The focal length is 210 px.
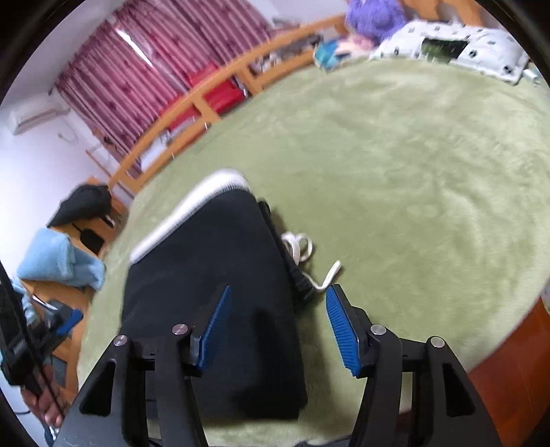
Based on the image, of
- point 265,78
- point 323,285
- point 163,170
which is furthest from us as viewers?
point 163,170

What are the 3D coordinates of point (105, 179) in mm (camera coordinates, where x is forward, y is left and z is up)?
(1708, 1931, 609)

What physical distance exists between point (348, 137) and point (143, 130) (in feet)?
8.41

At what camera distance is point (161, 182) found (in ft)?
3.10

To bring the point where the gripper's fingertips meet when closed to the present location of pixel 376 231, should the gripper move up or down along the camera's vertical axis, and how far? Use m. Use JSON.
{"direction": "up", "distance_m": 0.040}

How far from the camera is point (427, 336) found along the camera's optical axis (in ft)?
0.36

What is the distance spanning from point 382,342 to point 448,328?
9.4cm

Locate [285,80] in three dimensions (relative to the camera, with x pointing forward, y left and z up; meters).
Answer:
(0.882, -0.035, 0.794)

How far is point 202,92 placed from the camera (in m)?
0.87

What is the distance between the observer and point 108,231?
99.9 centimetres

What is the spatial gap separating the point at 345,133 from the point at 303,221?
0.636ft

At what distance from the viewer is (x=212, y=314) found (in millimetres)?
88

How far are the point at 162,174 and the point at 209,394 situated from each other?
3.924ft

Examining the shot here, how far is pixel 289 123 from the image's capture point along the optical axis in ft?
1.60

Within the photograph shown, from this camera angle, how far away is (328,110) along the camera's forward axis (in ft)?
1.38

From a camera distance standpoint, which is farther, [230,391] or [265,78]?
[265,78]

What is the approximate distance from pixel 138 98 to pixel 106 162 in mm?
905

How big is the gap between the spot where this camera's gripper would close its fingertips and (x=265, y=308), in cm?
2.8

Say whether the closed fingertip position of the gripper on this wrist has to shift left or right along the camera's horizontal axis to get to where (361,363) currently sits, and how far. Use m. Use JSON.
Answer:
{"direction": "right", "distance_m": 0.029}

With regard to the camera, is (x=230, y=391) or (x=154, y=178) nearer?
(x=230, y=391)

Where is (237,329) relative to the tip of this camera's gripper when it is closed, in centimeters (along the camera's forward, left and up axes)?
(0.7, 3.0, -3.0)

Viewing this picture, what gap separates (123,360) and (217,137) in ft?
3.06

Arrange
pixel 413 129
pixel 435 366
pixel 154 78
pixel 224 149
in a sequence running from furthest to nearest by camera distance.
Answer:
1. pixel 154 78
2. pixel 224 149
3. pixel 413 129
4. pixel 435 366

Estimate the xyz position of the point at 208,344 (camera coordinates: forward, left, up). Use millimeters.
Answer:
(74, 28, -44)

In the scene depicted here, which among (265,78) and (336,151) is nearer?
(336,151)

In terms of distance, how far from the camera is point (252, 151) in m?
0.50

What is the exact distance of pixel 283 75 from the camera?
0.92 m
